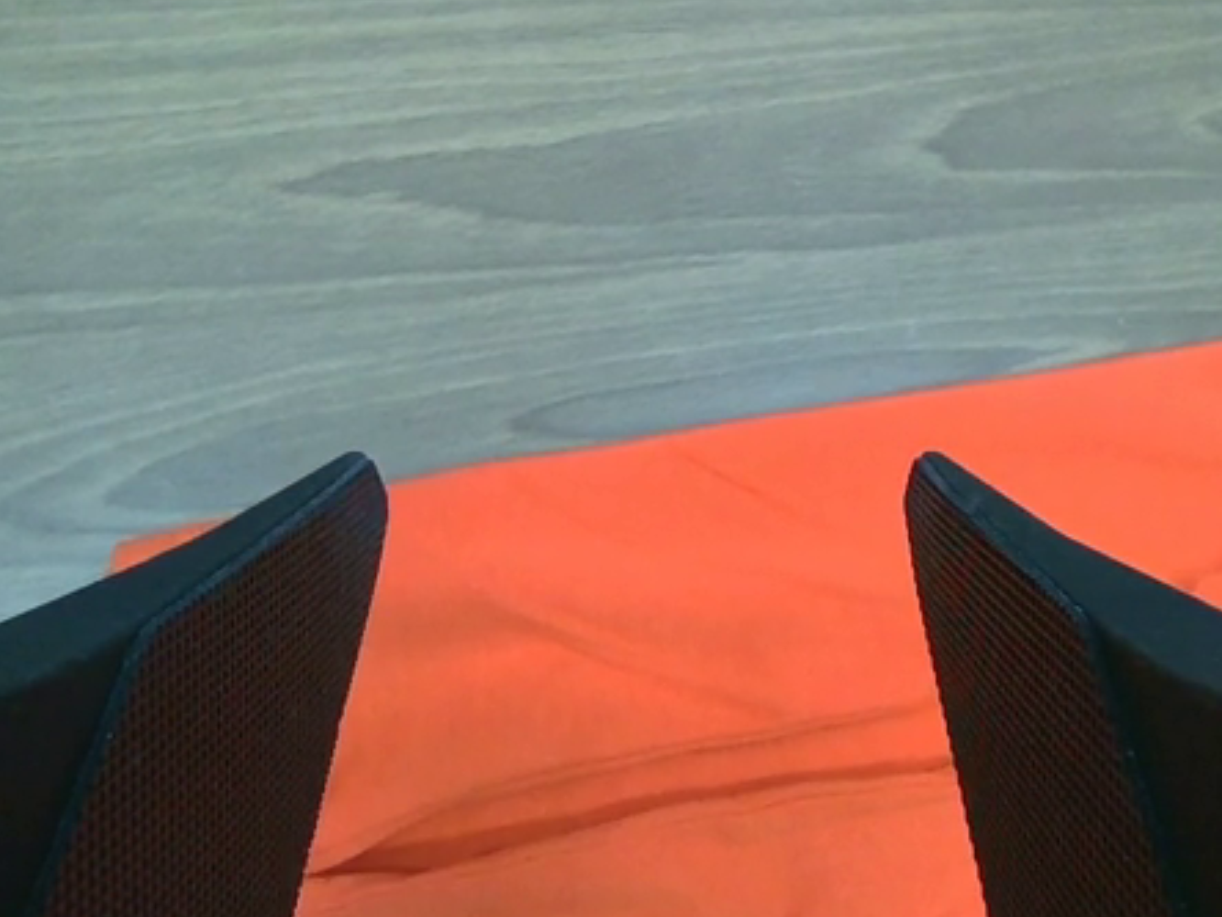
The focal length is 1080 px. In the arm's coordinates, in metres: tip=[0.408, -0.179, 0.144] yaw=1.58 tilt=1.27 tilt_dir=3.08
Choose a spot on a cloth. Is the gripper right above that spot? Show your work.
Cloth: pixel (642, 750)
Spot straight below the gripper: (538, 609)
Offset right in the image ~ 0.026 m
Offset up in the image ~ -0.032 m
Image right, in the arm's axes = (cos(yaw), sin(yaw)) = (cos(1.58), sin(1.58)) = (-0.009, 1.000)
Image up, in the arm's axes = (-sin(yaw), cos(yaw)) = (-1.000, -0.009)
Move = offset right * image right + offset up * image up = 0.026 * (-0.009, 1.000) + (-0.032) * (-1.000, -0.009) = (0.032, 0.026) m
New position = tip + move = (0.408, -0.179) + (0.032, 0.026) = (0.440, -0.153) m
Distance to move = sqrt(0.032**2 + 0.026**2) = 0.041 m
Lined up (within 0.02 m)? 0.041 >= 0.02, so no
